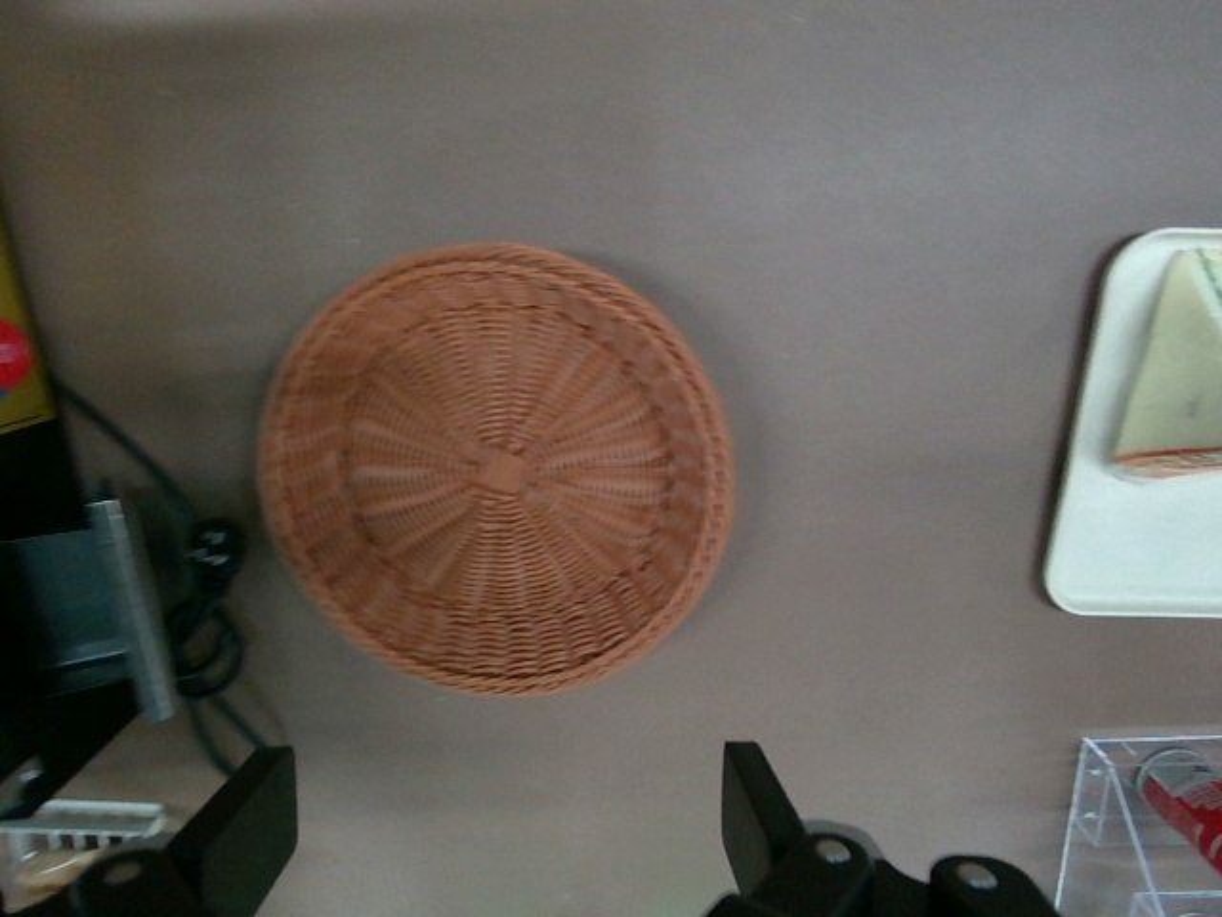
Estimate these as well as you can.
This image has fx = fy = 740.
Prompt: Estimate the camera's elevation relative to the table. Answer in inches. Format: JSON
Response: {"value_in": 19.4}

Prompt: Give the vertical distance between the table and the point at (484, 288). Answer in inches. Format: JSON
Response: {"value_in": 1.0}

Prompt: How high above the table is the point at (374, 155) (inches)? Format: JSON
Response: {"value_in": 0.0}

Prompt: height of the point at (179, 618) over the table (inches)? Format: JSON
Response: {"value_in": 0.9}

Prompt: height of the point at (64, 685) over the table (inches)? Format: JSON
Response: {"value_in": 2.8}

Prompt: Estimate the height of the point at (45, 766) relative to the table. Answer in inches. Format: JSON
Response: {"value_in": 3.9}

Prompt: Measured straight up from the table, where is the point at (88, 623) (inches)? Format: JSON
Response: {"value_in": 2.4}

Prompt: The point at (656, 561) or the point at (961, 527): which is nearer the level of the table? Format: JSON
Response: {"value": "point at (961, 527)"}

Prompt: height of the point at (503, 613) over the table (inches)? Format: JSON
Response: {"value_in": 0.7}

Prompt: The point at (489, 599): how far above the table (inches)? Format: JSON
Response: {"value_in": 0.6}

